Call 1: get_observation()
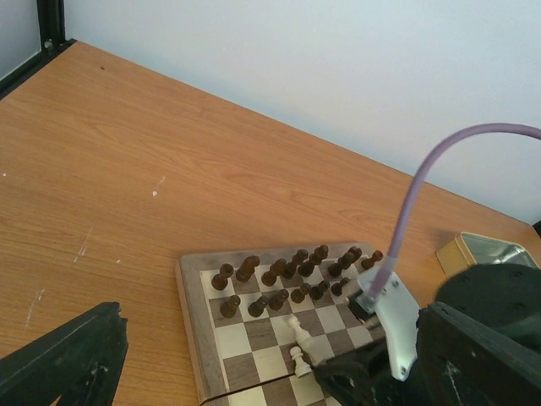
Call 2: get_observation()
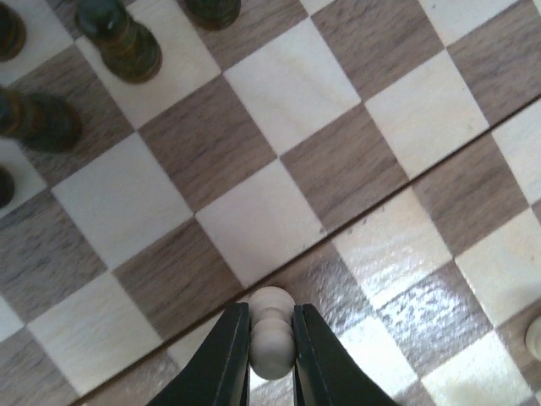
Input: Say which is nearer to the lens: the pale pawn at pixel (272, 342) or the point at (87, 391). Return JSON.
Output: {"result": "pale pawn at pixel (272, 342)"}
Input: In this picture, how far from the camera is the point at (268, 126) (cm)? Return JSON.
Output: {"result_cm": 9.9}
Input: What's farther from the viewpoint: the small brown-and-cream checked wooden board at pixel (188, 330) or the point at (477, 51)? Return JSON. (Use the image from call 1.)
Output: {"result": "point at (477, 51)"}
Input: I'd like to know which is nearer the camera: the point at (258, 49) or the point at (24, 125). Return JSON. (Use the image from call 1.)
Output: {"result": "point at (24, 125)"}
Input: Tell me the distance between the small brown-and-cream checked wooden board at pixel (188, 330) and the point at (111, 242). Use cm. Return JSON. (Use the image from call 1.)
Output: {"result_cm": 13.1}
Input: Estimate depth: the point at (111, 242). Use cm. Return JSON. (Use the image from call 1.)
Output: {"result_cm": 36.2}
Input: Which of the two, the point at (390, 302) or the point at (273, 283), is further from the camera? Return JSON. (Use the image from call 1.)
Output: {"result": "point at (273, 283)"}
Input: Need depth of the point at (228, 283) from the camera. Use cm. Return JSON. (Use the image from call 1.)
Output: {"result_cm": 36.0}
